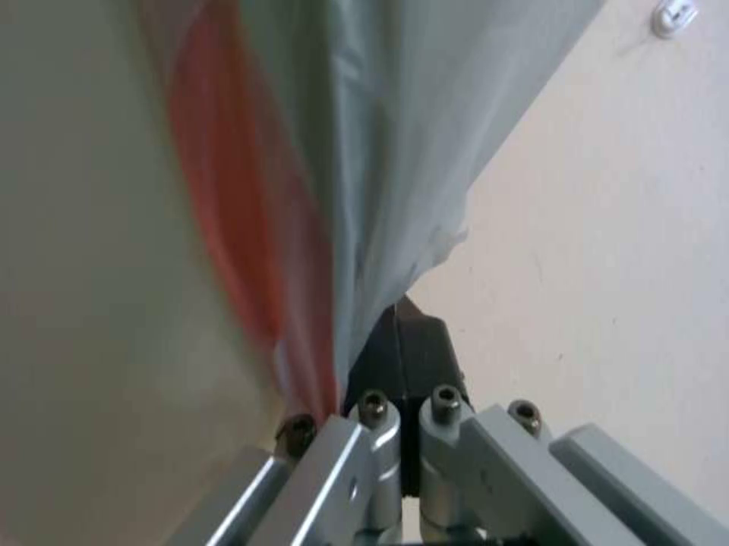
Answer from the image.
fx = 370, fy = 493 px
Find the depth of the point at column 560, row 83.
It's about 0.600 meters away.
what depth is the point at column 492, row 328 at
Estimated at 0.642 meters.
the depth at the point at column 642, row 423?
That's 0.622 meters.
